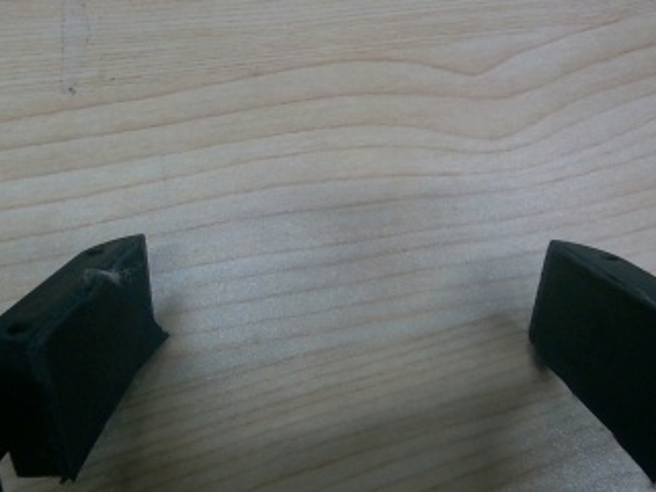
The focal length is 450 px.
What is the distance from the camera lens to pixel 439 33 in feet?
0.484

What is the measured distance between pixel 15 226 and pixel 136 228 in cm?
3.1

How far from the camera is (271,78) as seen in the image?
0.450ft

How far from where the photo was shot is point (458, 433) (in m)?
0.097

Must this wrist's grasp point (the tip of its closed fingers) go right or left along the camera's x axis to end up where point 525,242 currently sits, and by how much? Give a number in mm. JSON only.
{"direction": "right", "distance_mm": 48}

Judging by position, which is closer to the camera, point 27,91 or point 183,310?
point 183,310

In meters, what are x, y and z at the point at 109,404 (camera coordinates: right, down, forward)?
(-0.037, 0.027, 0.072)

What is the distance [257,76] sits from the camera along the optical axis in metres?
0.137

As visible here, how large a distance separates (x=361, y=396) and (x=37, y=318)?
6.6 cm

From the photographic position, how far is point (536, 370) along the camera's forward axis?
4.13 inches

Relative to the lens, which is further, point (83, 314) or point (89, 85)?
point (89, 85)

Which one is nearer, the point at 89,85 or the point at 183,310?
the point at 183,310

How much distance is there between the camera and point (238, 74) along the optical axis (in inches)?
5.38

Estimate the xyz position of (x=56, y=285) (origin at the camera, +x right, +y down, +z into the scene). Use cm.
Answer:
(-4.3, 0.6, 6.8)

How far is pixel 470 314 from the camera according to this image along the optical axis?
0.358 ft

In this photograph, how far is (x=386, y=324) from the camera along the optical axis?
0.349 ft

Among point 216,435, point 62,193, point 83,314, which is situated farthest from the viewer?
point 62,193

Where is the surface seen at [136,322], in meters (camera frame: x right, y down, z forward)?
(-0.036, 0.014, 0.080)

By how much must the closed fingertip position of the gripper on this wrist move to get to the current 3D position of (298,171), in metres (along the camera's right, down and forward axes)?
(-0.012, -0.027, 0.010)

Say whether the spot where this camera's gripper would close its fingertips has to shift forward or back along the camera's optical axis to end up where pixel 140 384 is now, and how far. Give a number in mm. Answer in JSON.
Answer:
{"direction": "back", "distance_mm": 17}

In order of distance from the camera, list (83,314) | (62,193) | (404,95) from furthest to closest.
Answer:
(404,95)
(62,193)
(83,314)

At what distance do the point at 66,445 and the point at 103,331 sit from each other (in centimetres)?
1.7

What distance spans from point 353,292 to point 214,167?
52mm

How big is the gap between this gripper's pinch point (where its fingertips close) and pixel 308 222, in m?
0.016

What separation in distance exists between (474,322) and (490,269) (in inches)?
0.60

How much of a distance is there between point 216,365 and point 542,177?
0.102m

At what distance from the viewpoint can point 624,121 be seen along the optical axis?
13.8cm
